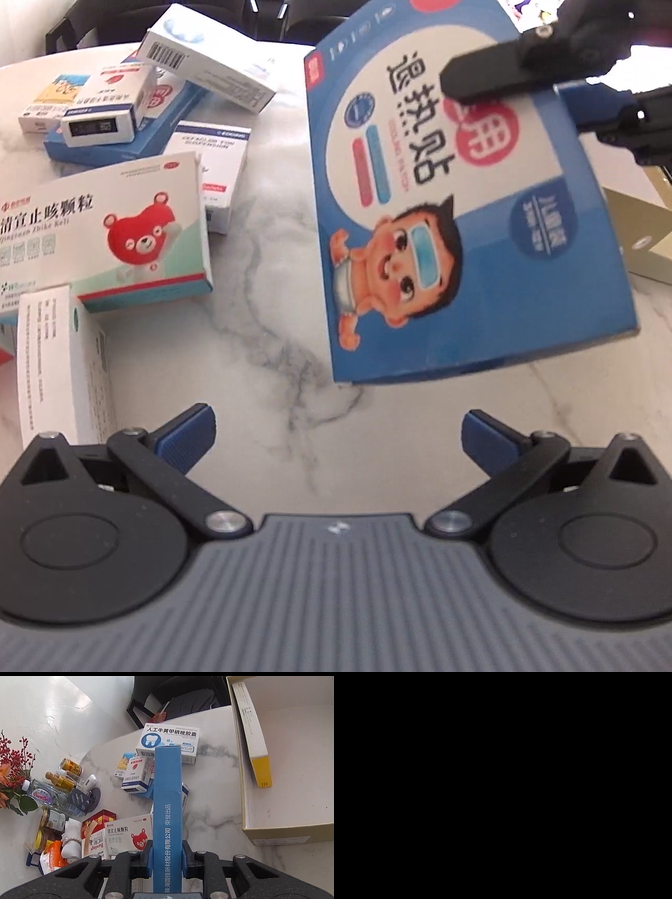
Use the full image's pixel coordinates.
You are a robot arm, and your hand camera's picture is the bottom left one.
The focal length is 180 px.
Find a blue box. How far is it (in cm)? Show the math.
Pixel: (167, 809)
Opposite edges: (153, 819), (182, 819)
Size in the image = 182 - 153 = 29 px
True size ≈ 2.0 cm
Distance = focal length · true size / size in the image = 180 · 2.0 / 29 = 12.4 cm
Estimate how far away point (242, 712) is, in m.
0.237
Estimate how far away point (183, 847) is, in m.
0.118
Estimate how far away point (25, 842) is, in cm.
49.4
